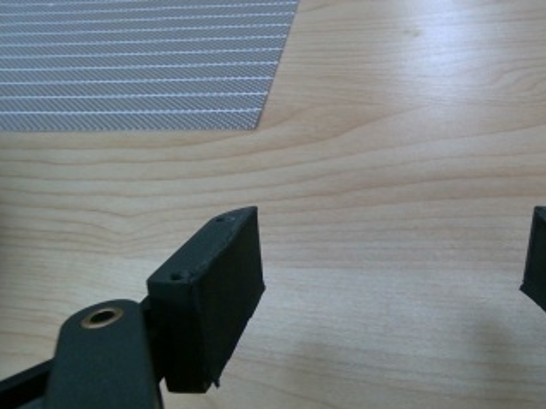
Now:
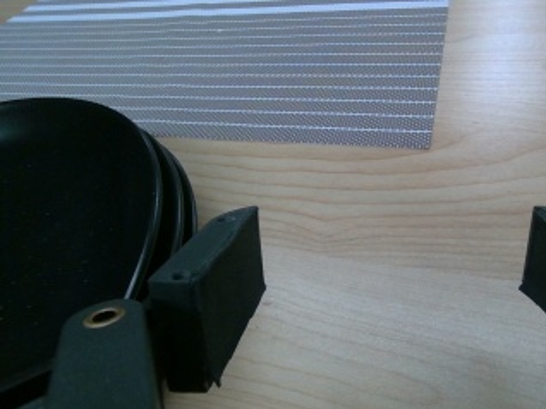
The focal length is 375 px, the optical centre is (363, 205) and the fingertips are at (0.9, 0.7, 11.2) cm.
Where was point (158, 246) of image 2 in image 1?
out of view
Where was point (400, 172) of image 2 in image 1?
[221, 156]
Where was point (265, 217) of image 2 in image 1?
[61, 218]
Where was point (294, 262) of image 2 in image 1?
[83, 267]
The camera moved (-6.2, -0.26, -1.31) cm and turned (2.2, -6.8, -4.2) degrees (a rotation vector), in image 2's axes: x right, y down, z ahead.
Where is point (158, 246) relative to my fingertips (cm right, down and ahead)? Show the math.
Same point in image 1: out of view, so can't triangulate
Estimated depth ≈ 13.4 cm
Right of the camera = (x − centre x) × depth / focal length = (158 − 363) × 13.4 / 375 = -7.3 cm
Down from the camera = (y − centre y) × depth / focal length = (246 − 205) × 13.4 / 375 = 1.5 cm
Offset = (right, down, depth) − fingertips = (-7.3, 1.5, 13.4) − (0.9, 0.7, 11.2) = (-8.2, 0.8, 2.2) cm
Would closing now pinch that exact spot? no
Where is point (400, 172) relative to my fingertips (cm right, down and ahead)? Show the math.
Same point in image 1: (221, 156)
Lens distortion: small
Corrected for the turn = (221, 156) rotated by (-2.2, 6.8, 4.2) degrees = (274, 164)
Disparity in x = 274 − 400 = -126 px
Pixels from centre = 274 − 363 = -89 px
Depth = (focal length × move right − pixels from centre × move ahead) / disparity = (375 × (-6.2) − (-89) × (-1.31)) / (-126) = (-2325 − 116.59) / (-126) = -2441.59 / (-126) = 19.4 cm
Right of the camera = (x − centre x) × depth / focal length = (400 − 363) × 19.4 / 375 = 1.9 cm
Down from the camera = (y − centre y) × depth / focal length = (172 − 205) × 19.4 / 375 = -1.7 cm
Offset = (right, down, depth) − fingertips = (1.9, -1.7, 19.4) − (0.9, 0.7, 11.2) = (1.0, -2.4, 8.2) cm
Would closing now pinch that exact spot? no
